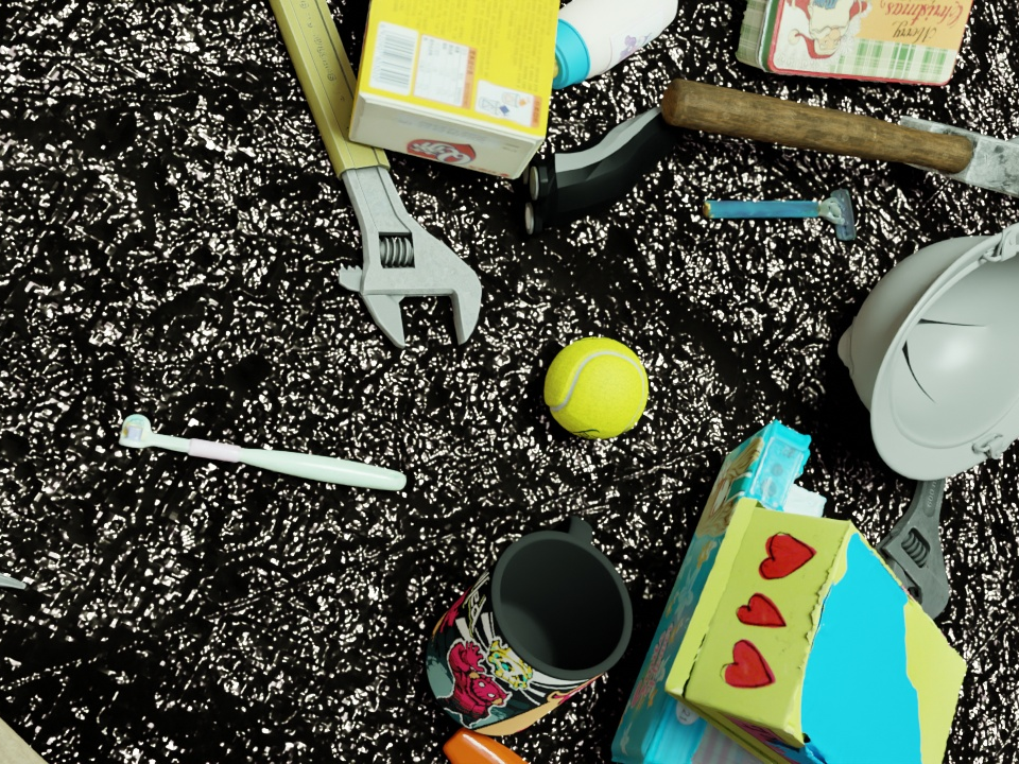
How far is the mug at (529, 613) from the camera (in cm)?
55.3
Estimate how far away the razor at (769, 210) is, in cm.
74.9
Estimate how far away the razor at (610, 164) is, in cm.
66.5
